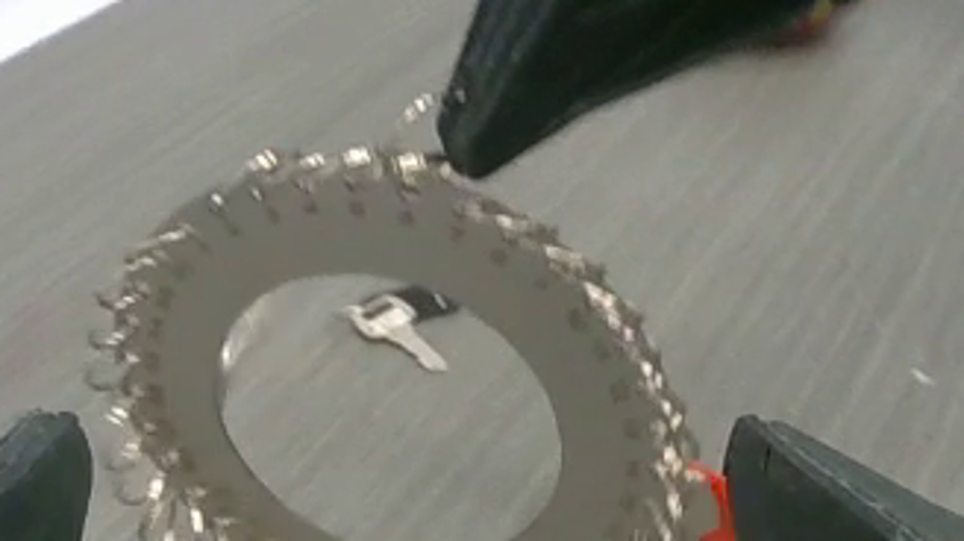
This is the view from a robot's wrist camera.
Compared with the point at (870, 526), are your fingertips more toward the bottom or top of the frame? top
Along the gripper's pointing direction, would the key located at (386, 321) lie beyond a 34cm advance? no
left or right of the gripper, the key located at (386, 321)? left
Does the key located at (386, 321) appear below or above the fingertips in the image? above
